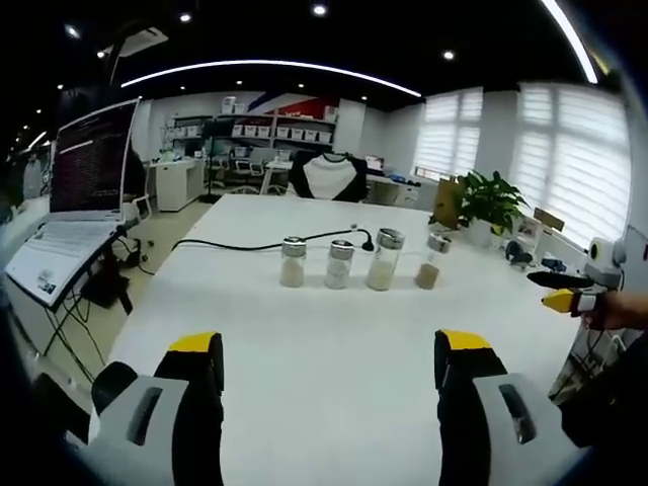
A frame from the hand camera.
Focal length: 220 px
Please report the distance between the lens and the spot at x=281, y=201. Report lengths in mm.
988 millimetres.
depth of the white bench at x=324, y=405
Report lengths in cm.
It's about 19.4 centimetres away.
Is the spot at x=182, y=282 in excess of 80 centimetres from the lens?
nope
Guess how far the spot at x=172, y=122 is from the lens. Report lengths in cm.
I'd estimate 365.5 centimetres.
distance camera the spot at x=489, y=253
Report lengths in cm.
Somewhere near 78.0 centimetres.
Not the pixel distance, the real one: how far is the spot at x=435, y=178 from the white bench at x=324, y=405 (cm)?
393.9 centimetres
